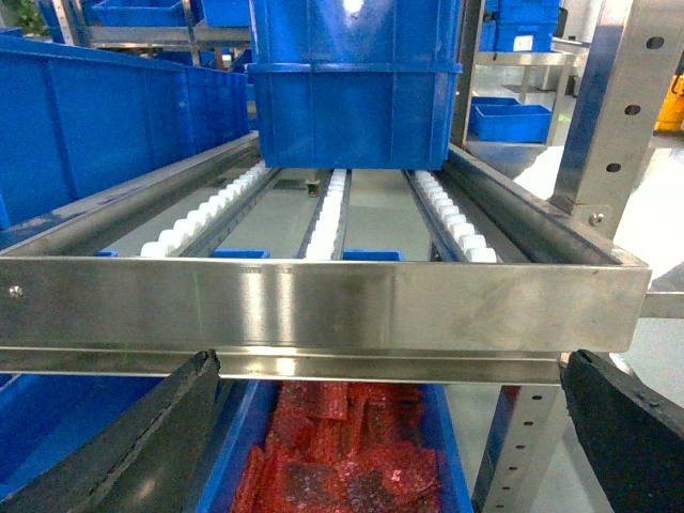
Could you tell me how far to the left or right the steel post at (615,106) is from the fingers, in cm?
20.0 cm right, roughly.
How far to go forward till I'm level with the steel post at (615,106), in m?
The steel post at (615,106) is 0.287 m ahead.
